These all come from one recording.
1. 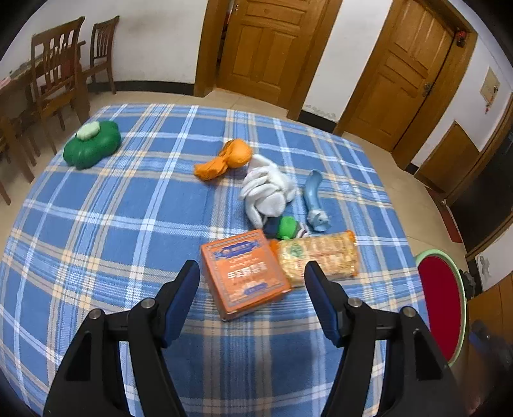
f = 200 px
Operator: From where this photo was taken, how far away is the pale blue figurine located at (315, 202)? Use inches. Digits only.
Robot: 9
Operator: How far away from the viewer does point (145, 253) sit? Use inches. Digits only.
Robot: 6
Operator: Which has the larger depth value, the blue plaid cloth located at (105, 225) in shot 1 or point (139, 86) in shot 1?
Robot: point (139, 86) in shot 1
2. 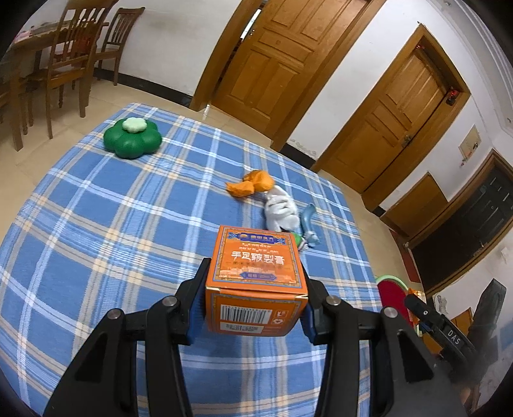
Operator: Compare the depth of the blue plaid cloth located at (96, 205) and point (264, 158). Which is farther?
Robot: point (264, 158)
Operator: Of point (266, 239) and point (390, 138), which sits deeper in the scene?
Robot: point (390, 138)
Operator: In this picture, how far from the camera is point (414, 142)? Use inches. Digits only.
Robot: 64
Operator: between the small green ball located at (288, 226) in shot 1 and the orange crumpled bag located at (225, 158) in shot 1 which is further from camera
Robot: orange crumpled bag
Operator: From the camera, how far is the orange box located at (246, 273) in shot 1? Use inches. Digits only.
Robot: 5
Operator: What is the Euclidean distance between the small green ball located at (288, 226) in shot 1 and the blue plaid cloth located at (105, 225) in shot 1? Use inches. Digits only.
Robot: 7
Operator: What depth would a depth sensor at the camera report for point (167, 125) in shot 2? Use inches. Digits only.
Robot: 13
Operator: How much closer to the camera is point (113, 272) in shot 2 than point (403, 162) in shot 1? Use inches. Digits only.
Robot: 61
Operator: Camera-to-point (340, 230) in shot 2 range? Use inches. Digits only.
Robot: 14
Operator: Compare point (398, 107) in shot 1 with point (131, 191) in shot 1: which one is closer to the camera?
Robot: point (131, 191) in shot 1
